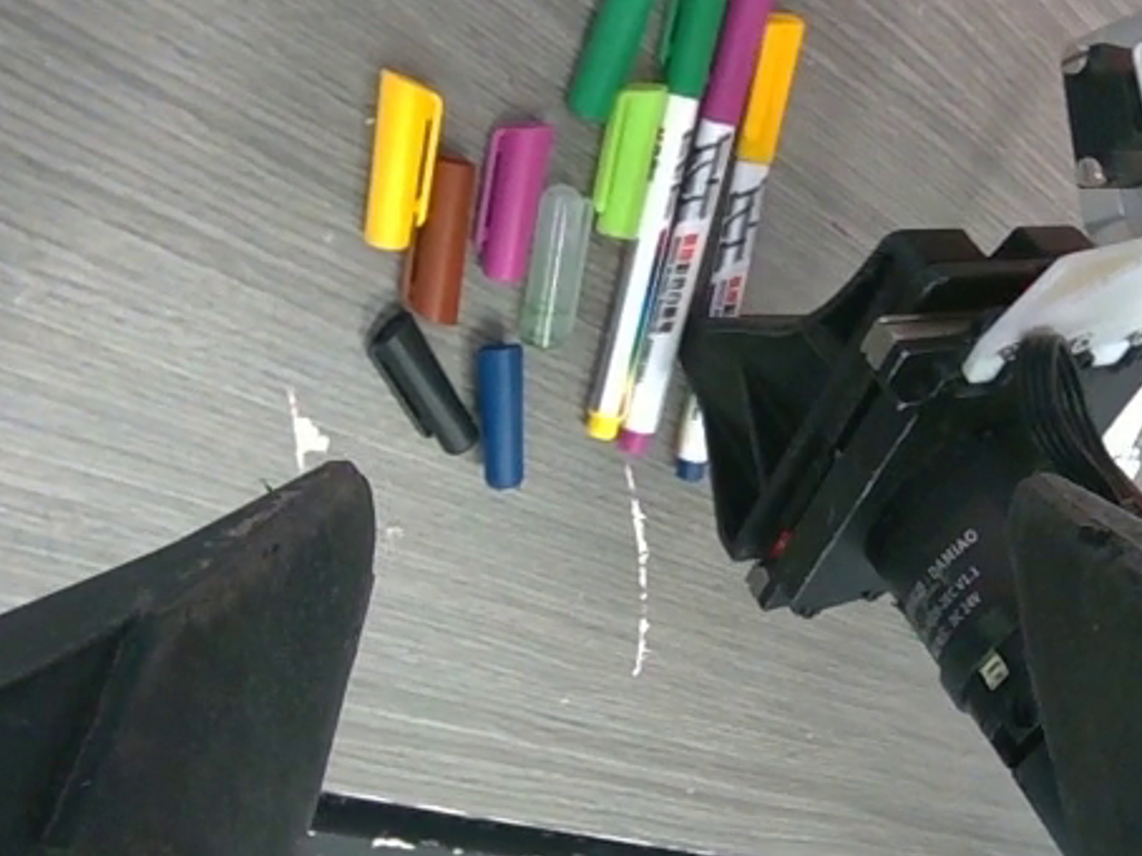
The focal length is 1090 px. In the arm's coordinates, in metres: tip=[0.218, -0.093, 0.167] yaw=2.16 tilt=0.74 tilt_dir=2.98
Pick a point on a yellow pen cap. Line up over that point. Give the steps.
Yellow pen cap: at (406, 117)
Where the gripper would land: (370, 255)
Error right in the picture ≈ 0.009 m
Error up in the picture ≈ 0.035 m
Picture right, in the arm's axes = (cos(yaw), sin(yaw)) = (cos(2.16), sin(2.16)) = (-0.556, 0.831)
Picture up, in the arm's axes = (-sin(yaw), cos(yaw)) = (-0.831, -0.556)
Move = error right · picture right + error up · picture up = 0.009 · (-0.556, 0.831) + 0.035 · (-0.831, -0.556) = (-0.034, -0.012) m
Goal = tip + move = (0.218, -0.093) + (-0.034, -0.012) = (0.184, -0.105) m
Distance to move = √((-0.034)² + (-0.012)²) = 0.036 m
Lined up to begin with (within 0.02 m)? 0.036 ≥ 0.02, so no
